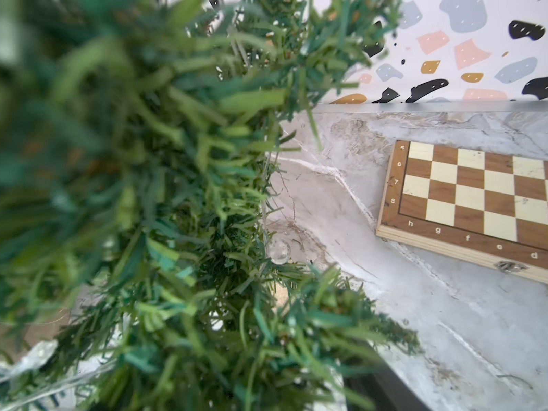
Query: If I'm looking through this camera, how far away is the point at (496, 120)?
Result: In this image, the depth of the point at (496, 120) is roughly 34.1 centimetres.
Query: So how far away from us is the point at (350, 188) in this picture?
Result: The estimated depth of the point at (350, 188) from the camera is 32.6 centimetres.
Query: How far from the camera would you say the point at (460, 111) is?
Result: Looking through the camera, the point at (460, 111) is about 35.7 centimetres away.
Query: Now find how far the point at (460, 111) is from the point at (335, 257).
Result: Straight-line distance, the point at (335, 257) to the point at (460, 111): 28.2 centimetres.
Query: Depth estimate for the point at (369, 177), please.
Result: The point at (369, 177) is at a depth of 33.0 centimetres.
